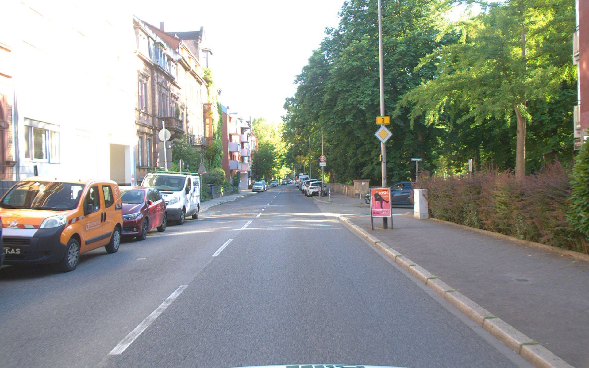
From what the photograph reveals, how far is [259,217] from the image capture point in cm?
2234

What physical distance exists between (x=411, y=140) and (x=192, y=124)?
23.3 metres

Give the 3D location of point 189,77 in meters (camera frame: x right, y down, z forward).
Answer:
(-10.95, -9.91, 49.49)

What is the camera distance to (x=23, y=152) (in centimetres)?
1832

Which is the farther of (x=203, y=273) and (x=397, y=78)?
(x=397, y=78)

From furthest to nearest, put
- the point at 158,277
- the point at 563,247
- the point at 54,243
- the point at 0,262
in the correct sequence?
1. the point at 563,247
2. the point at 54,243
3. the point at 158,277
4. the point at 0,262

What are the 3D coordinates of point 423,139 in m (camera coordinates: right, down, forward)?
(10.72, -3.42, 42.70)

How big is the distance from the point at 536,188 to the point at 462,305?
4533 mm

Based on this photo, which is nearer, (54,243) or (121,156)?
(54,243)

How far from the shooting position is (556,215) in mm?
9218

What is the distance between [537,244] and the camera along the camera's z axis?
10303 millimetres

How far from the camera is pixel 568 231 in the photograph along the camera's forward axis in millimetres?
9246

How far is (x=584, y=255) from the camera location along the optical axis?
8.71 metres

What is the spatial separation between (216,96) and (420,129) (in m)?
32.6

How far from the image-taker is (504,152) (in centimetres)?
4972

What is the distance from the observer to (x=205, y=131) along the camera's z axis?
57340 millimetres

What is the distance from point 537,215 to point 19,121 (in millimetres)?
17171

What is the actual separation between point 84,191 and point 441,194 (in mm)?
10892

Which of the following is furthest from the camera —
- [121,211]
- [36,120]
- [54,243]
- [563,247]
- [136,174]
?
[136,174]

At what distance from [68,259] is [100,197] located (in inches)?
71.7

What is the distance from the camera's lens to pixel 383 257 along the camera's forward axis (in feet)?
33.9

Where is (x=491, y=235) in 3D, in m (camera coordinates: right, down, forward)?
(4.73, 1.28, 12.19)

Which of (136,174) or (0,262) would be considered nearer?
(0,262)
